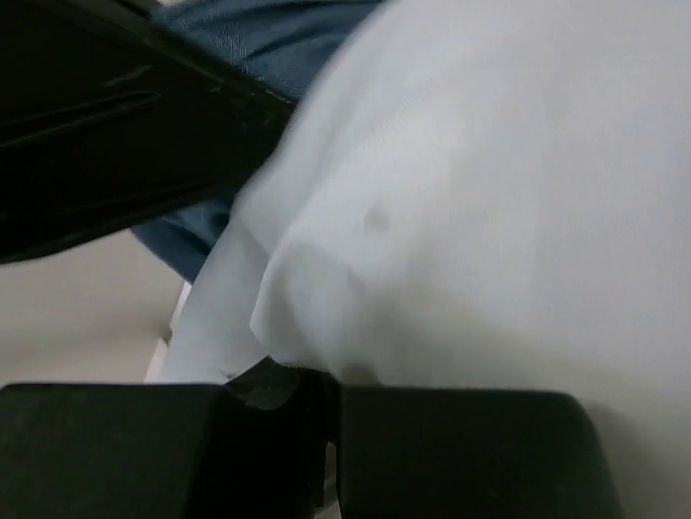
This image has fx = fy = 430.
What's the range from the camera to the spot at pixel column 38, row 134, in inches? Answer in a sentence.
The distance between the lens and the spot at pixel column 38, row 134 is 3.3 in.
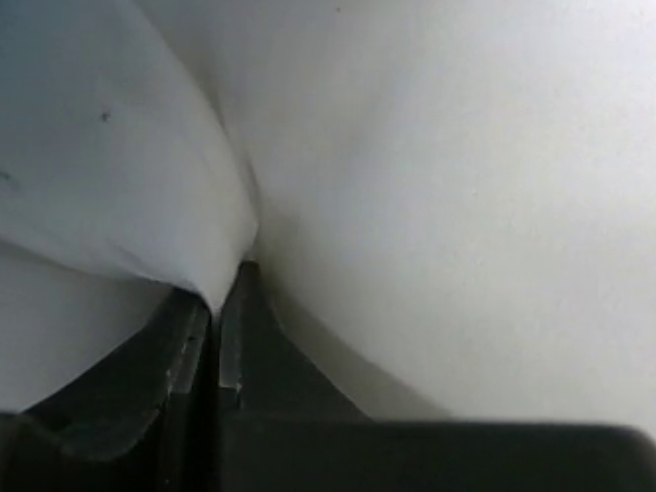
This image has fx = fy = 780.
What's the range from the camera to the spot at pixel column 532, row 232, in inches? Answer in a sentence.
The distance between the lens and the spot at pixel column 532, row 232 is 5.3 in.
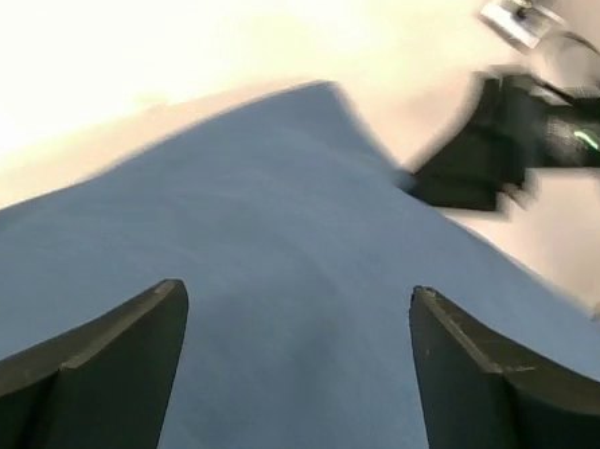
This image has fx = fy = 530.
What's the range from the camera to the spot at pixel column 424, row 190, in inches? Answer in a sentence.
The distance between the lens and the spot at pixel column 424, row 190 is 15.6 in.
